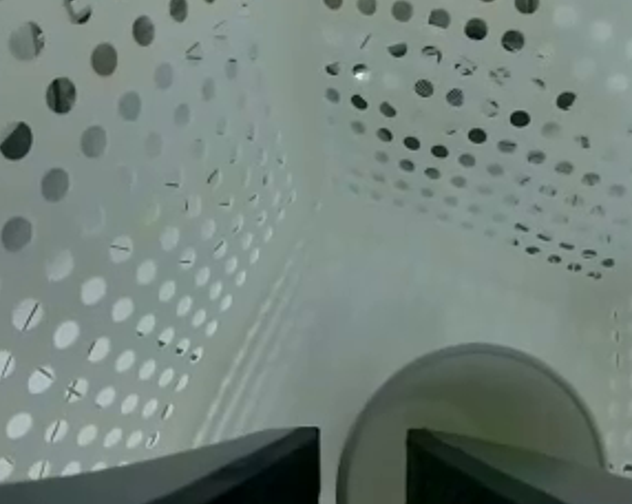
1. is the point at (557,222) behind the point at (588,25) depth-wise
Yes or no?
Yes
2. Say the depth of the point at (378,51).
About 132 mm
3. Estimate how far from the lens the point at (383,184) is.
About 192 mm
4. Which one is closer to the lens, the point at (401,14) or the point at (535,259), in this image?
The point at (401,14)
